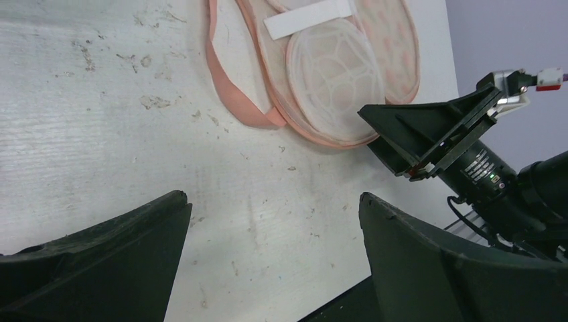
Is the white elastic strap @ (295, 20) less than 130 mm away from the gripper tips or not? No
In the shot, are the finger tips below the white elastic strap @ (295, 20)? Yes
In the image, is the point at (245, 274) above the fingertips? No
